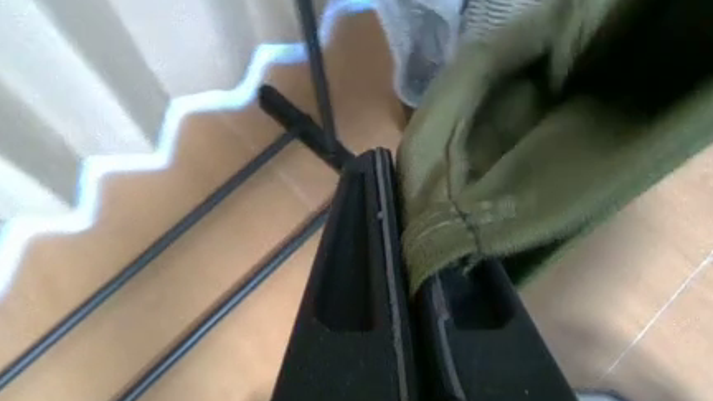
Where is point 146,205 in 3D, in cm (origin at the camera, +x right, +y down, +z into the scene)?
(-36.4, 0.7, 93.0)

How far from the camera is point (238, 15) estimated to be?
88.0cm

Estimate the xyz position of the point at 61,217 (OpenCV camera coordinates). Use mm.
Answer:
(-492, 27, 895)

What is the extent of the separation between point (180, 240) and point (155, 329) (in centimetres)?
14.9

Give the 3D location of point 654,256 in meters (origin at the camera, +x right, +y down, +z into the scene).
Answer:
(0.455, 0.085, 0.828)

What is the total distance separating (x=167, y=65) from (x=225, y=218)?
0.27 metres

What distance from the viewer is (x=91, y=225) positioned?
921 mm

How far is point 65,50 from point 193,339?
0.44 m

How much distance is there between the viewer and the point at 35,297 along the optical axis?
0.87 meters

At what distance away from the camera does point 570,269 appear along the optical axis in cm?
83.4

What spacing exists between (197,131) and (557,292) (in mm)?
674

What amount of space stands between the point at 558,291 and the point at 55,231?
2.714ft

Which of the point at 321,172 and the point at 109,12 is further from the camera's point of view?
the point at 321,172

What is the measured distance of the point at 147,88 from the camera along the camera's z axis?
0.88 meters

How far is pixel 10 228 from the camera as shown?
0.89 m

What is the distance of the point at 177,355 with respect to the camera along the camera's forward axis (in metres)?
0.81

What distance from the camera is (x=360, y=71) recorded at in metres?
1.02

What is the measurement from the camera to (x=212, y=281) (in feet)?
2.82

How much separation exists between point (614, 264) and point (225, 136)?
688mm
